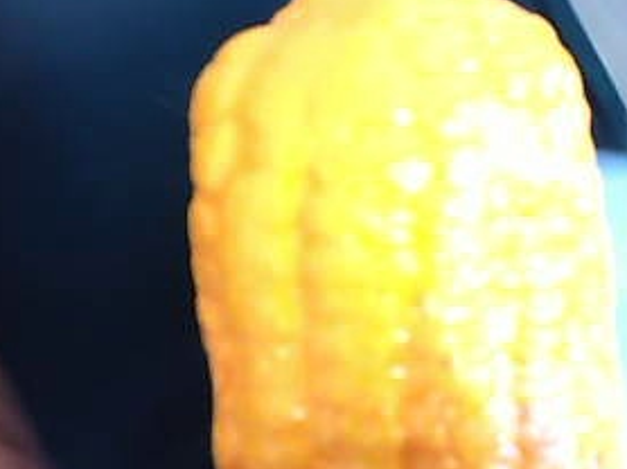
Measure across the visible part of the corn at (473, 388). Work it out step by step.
Actual span ~ 3.9 cm
Edge pixels: (213, 407), (618, 378)
Span in the image = sqrt((618 - 213)**2 + (407 - 378)**2) = 406 px
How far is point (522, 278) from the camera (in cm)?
9.3
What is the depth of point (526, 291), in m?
0.093
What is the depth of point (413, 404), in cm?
8.8
